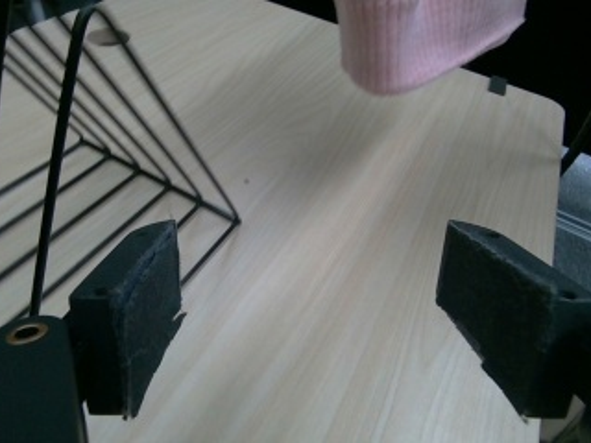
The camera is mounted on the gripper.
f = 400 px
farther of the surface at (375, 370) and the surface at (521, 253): The surface at (375, 370)
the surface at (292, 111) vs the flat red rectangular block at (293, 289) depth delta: Not in this picture
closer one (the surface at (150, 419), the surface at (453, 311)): The surface at (453, 311)
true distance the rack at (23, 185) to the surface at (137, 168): 0.085 m
